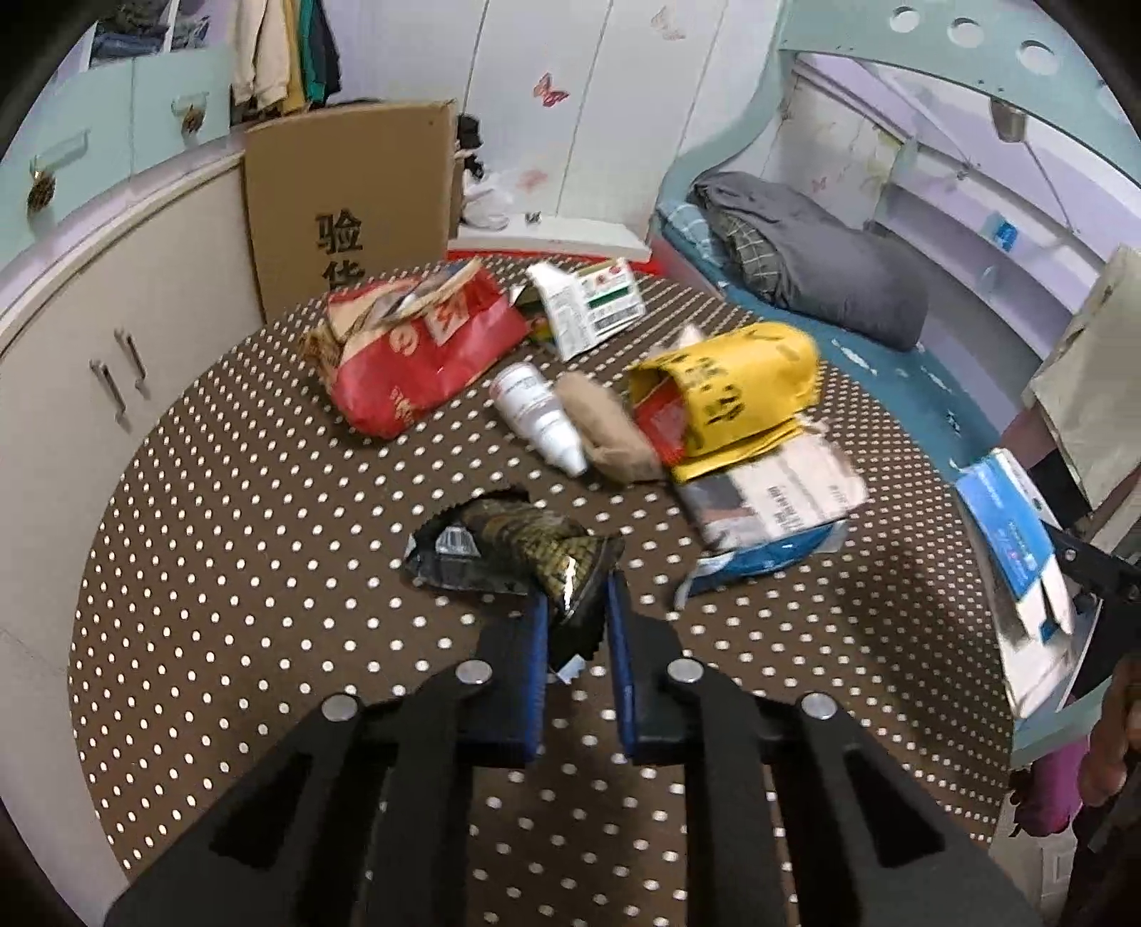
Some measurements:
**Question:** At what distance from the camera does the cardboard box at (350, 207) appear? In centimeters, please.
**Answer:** 68.9 cm

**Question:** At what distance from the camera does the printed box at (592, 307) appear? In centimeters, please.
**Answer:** 26.1 cm

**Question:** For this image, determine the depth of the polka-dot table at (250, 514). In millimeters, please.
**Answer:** 153 mm

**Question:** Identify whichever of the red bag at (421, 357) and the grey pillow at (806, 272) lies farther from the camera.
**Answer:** the grey pillow

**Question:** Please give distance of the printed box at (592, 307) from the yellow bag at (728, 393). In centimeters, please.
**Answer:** 12.1 cm

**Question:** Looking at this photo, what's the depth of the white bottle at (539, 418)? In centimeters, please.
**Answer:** 19.3 cm

